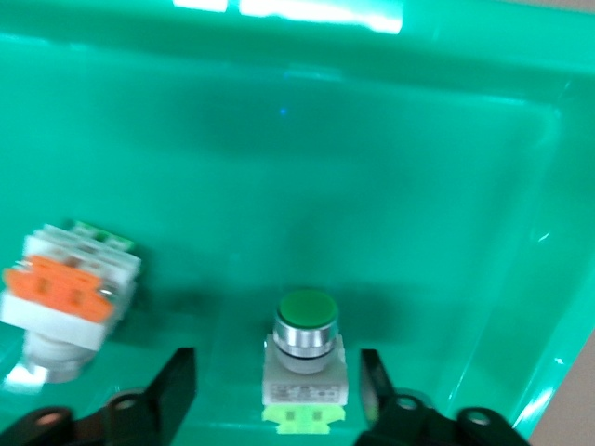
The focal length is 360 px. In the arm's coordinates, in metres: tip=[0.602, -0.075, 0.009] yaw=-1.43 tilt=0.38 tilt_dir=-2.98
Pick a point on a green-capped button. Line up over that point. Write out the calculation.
Green-capped button: pixel (304, 360)
Spot straight below the gripper: (277, 363)
Gap right in the picture ≈ 0.012 m
Gap up in the picture ≈ 0.015 m
Picture right, in the arm's axes = (cos(yaw), sin(yaw)) = (cos(-1.43), sin(-1.43)) = (0.140, -0.990)
Picture up, in the arm's axes = (-sin(yaw), cos(yaw)) = (0.990, 0.140)
Move = gap right * picture right + gap up * picture up = 0.012 * (0.140, -0.990) + 0.015 * (0.990, 0.140) = (0.017, -0.010) m
Goal = tip + move = (0.602, -0.075) + (0.017, -0.010) = (0.619, -0.085) m
Distance to move = sqrt(0.017^2 + (-0.010)^2) = 0.01972 m
Already lined up (within 0.02 m)? 0.01972 < 0.02, so yes
